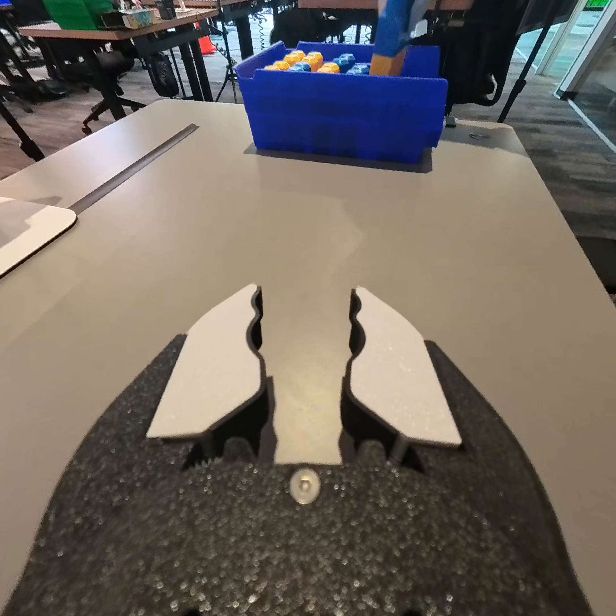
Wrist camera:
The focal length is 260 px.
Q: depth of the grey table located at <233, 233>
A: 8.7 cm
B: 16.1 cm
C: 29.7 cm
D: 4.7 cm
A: C
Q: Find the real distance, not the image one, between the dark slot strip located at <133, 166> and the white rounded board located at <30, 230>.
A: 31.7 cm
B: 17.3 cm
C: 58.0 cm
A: B
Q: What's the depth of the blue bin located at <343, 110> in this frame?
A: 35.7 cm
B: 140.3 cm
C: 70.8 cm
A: A
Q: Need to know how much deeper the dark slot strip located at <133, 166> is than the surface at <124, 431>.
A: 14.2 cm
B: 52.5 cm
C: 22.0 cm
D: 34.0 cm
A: D
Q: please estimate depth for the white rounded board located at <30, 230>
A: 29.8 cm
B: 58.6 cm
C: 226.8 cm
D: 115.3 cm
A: A
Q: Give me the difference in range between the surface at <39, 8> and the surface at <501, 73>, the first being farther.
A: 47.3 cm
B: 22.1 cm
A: A
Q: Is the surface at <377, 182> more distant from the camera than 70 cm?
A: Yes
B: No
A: B
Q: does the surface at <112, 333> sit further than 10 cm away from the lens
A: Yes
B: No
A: A
